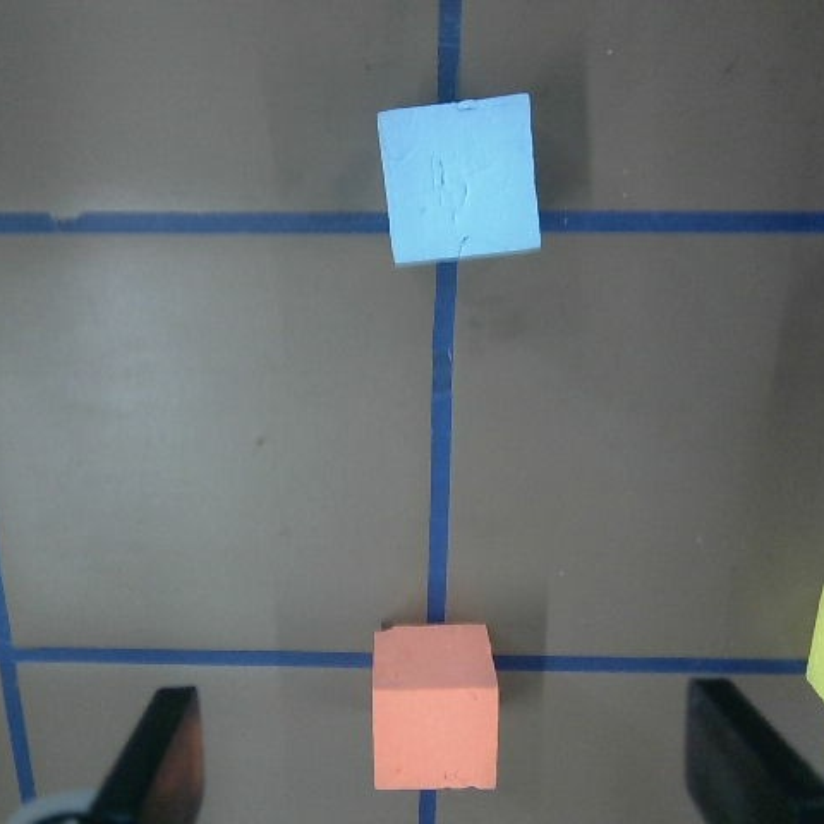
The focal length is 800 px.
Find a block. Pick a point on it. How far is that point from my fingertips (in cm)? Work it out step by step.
Where the fingertips would meet: pixel (438, 699), depth ≈ 16.0 cm
Block: pixel (457, 158), depth ≈ 31.3 cm
Ahead = object depth - fingertip depth = 31.3 - 16.0 = 15.3 cm
Right of the fingertips ≈ 1.9 cm
Down from the fingertips ≈ -15.7 cm
Straight-line distance = √(ahead² + right² + down²) = √(15.3² + 1.9² + (-15.7)²) = 22.0 cm
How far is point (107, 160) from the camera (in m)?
0.373
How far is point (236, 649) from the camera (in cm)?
45.0
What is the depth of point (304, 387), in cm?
40.3
